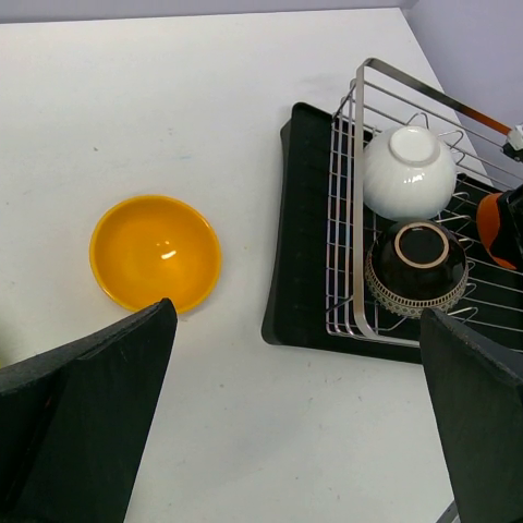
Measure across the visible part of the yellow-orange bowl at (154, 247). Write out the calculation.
Real size ≈ 11.1 cm
Edge pixels: (89, 251), (220, 255)
Size in pixels = √((220 - 89)² + (255 - 251)²) = 131 px
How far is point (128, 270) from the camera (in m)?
0.39
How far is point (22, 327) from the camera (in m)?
0.36
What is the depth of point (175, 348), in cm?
41.5
